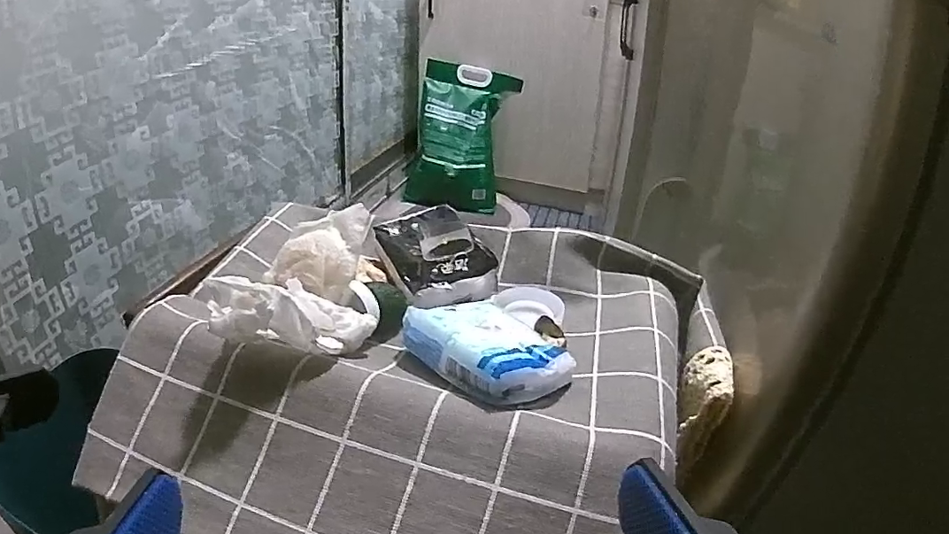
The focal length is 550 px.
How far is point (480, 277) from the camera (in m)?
0.299
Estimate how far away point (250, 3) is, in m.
0.780
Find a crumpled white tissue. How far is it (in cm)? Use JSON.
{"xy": [284, 316], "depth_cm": 22.9}
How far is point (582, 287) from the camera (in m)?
0.319
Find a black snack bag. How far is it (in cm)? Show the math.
Position in the image: (435, 254)
Edges: (391, 272), (486, 245)
Apparent size = sqrt((486 - 391)**2 + (272 - 245)**2) = 99 px
Actual size ~ 5.7 cm
Distance from the camera = focal length * actual size / apparent size = 550 * 5.7 / 99 = 31.7 cm
